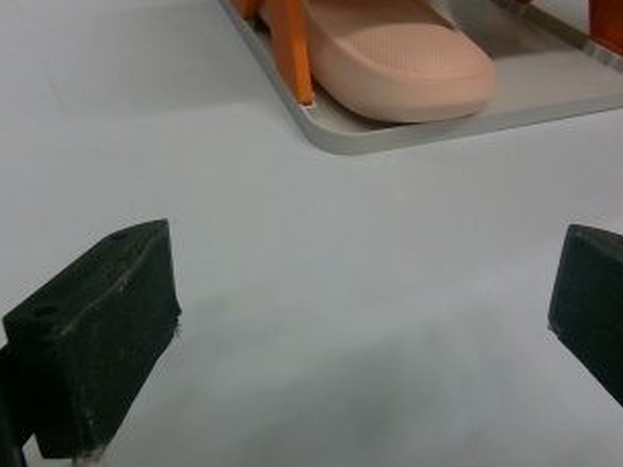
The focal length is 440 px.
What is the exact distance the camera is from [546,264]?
0.176m

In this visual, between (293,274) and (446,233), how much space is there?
68 mm

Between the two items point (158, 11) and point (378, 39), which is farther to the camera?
point (158, 11)

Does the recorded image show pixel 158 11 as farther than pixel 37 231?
Yes

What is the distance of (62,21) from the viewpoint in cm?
29.5

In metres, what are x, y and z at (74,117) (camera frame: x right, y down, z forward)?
(-0.118, -0.058, 0.222)

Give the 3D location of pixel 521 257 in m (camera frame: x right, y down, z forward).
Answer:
(0.086, 0.010, 0.178)

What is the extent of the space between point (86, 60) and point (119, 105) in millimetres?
56

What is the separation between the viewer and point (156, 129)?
0.220 meters

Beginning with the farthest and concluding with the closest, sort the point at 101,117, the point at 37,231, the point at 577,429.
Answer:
the point at 101,117
the point at 37,231
the point at 577,429

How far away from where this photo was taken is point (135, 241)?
0.086m

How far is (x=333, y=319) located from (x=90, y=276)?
0.305ft

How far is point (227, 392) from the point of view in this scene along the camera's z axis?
0.436 ft

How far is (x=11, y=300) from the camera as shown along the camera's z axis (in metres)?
0.149

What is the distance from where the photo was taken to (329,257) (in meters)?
0.171

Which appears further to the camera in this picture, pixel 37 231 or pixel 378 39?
pixel 378 39

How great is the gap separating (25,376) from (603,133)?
0.288m

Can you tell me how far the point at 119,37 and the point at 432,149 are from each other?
8.29 inches

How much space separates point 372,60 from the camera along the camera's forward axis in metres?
0.210

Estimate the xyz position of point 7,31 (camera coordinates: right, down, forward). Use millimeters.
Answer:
(-190, -127, 279)

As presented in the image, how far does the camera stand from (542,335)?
15.3 centimetres

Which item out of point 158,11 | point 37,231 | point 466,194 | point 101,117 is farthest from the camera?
point 158,11

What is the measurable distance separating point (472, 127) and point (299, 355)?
0.159 m
